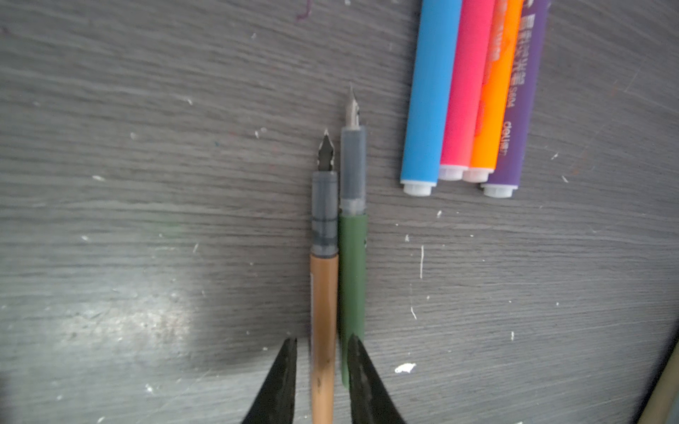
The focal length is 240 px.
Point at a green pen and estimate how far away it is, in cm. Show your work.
Position in the image: (352, 151)
Opposite edges: (338, 236), (366, 237)
Size in pixels = √((366 - 338)² + (237 - 236)²) = 28 px
Actual size ≈ 1.1 cm
Distance = focal length · actual size / size in pixels = 240 · 1.1 / 28 = 9.4 cm
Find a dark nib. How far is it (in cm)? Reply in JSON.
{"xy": [326, 149], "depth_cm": 9.9}
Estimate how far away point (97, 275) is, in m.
0.083
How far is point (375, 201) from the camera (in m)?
0.110
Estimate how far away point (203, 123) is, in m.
0.085
